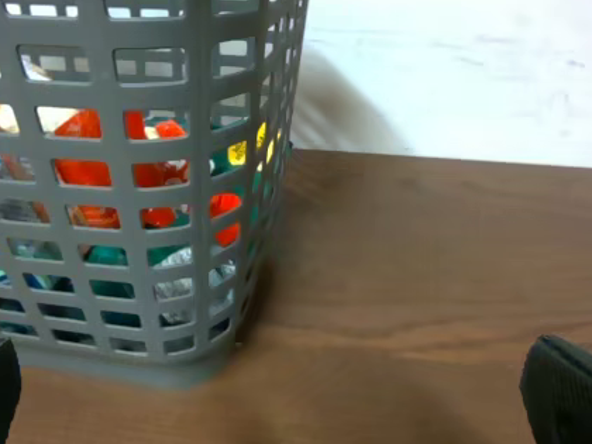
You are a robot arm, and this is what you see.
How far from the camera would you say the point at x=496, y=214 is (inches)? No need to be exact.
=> 20in
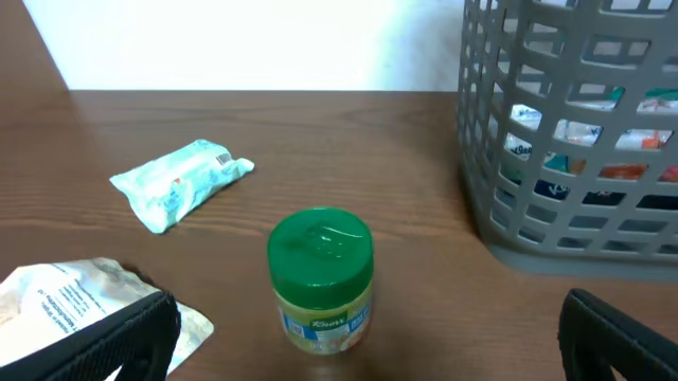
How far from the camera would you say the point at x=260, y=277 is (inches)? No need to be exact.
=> 12in
